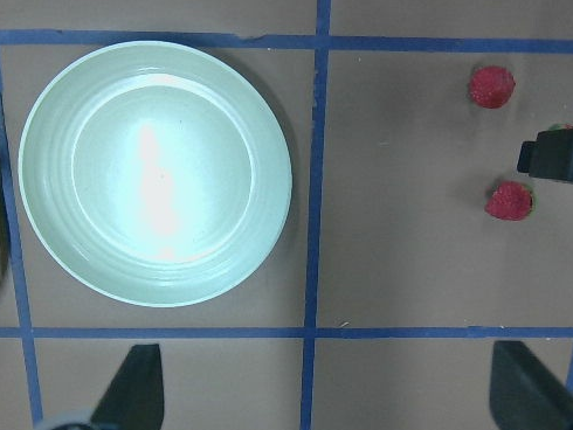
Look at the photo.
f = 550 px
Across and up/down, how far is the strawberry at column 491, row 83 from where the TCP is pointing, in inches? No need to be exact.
The gripper is lined up with the strawberry at column 491, row 83 once it moves 5 inches right and 3 inches up.
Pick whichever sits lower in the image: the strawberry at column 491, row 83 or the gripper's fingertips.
In the image, the gripper's fingertips appear lower than the strawberry at column 491, row 83.
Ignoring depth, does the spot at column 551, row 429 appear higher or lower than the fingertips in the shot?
The spot at column 551, row 429 is lower in the shot.
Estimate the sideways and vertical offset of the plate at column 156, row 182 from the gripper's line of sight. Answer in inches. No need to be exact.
Lining the jaws up with the plate requires a translation of 5 inches left and 1 inch up.
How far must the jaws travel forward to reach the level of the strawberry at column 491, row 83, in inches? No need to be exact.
To be level with the strawberry at column 491, row 83, the gripper must still advance 10 inches.
